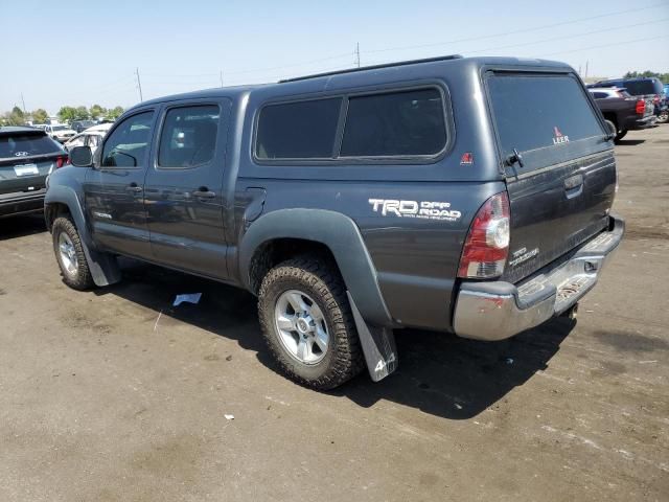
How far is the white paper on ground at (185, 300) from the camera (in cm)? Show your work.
Opposite edges: (173, 301), (201, 298)
Actual size ≈ 27.2 cm
Size in pixels = sqrt((201 - 173)^2 + (301 - 298)^2) = 28 px
Focal length ≈ 540 px
Distance = focal length * actual size / size in pixels = 540 * 27.2 / 28 = 524.6 cm
